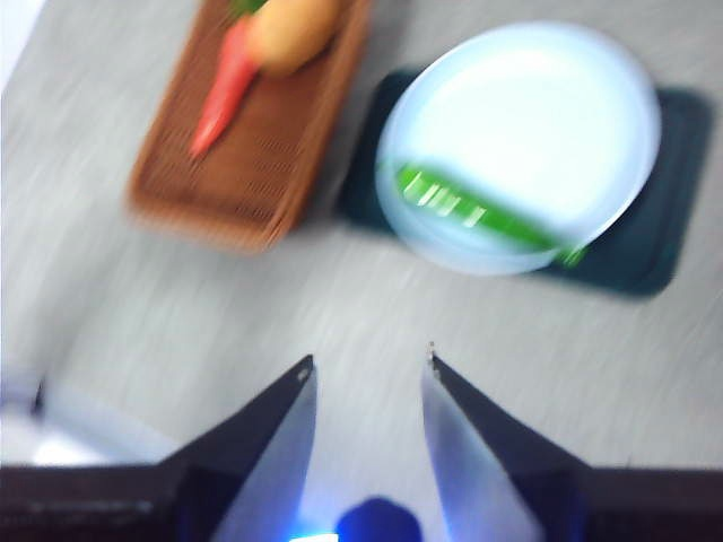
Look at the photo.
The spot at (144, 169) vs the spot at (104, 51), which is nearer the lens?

I'd say the spot at (144, 169).

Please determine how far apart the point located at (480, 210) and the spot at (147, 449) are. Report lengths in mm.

Approximately 372 mm.

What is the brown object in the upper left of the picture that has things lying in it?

A brown basket

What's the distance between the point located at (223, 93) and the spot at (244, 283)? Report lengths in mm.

About 187 mm, straight-line.

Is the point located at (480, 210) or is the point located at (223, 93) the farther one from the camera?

The point located at (223, 93), I'd say.

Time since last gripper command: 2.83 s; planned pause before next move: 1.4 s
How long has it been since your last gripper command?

It has been 2.83 s since the last gripper command.

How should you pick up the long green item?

Close your fingers gently across its narrow width near the middle, then lift it straight up without pushing on the dish beneath.

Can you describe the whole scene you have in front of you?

You are looking down at a grey surface, with your open gripper at the bottom of a blurry view. A brown basket holds a long red item and a rounded yellow-orange one. To its right, a round white dish with a long green item on it sits on a dark tray.

